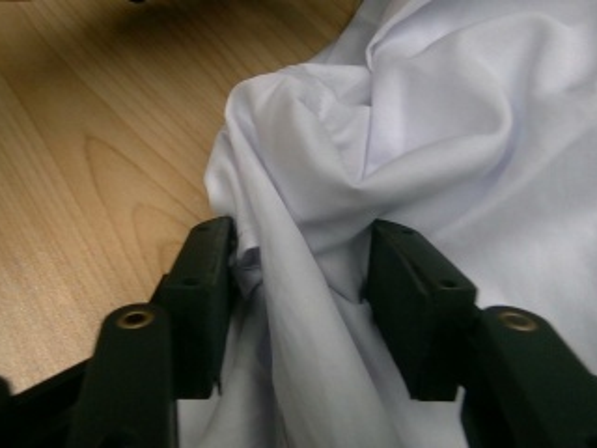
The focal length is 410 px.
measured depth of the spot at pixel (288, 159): 4 in
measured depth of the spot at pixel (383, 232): 4 in
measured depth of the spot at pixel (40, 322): 4 in
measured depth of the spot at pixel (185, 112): 5 in
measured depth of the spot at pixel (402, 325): 3 in
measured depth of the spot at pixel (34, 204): 4 in
